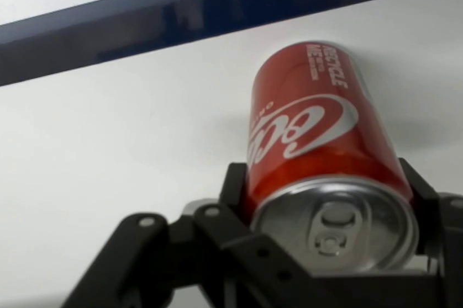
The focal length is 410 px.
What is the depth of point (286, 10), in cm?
19.4
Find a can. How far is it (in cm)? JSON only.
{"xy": [327, 191], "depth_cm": 12.8}
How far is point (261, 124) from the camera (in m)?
0.16
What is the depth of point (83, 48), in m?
0.21
